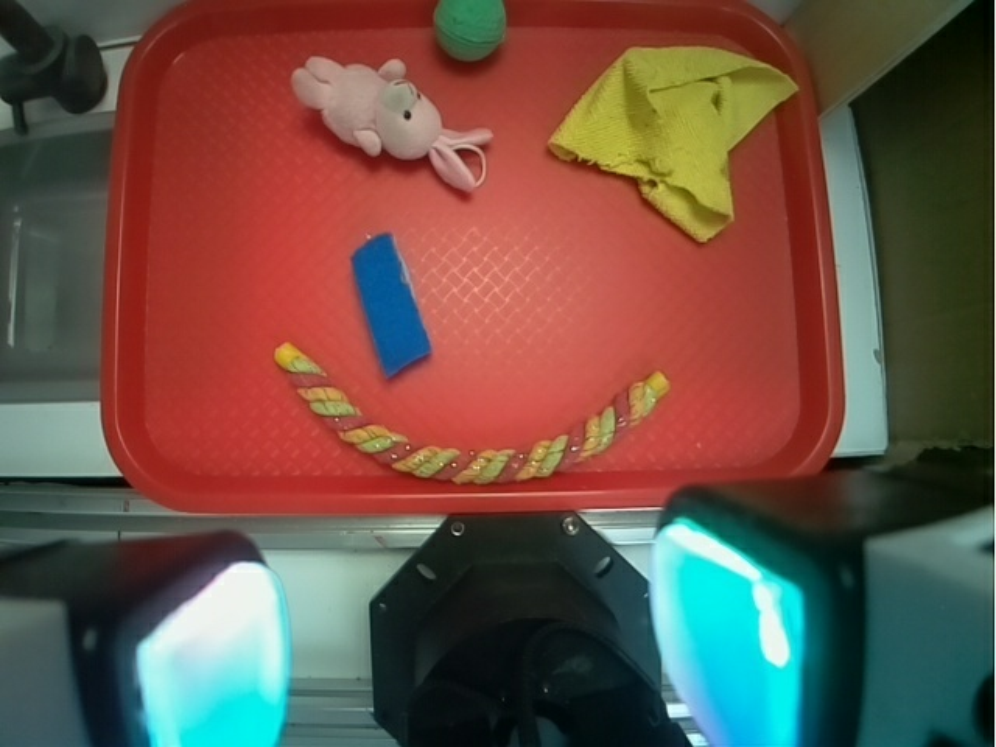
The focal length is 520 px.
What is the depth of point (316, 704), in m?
0.279
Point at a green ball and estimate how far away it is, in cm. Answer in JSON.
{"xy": [469, 28], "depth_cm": 27.0}
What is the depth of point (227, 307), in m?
0.288
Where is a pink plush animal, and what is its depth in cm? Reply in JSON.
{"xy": [389, 111], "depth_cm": 26.6}
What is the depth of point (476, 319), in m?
0.291
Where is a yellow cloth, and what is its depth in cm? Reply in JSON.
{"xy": [668, 117], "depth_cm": 28.5}
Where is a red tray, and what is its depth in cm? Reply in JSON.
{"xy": [623, 310], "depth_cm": 29.4}
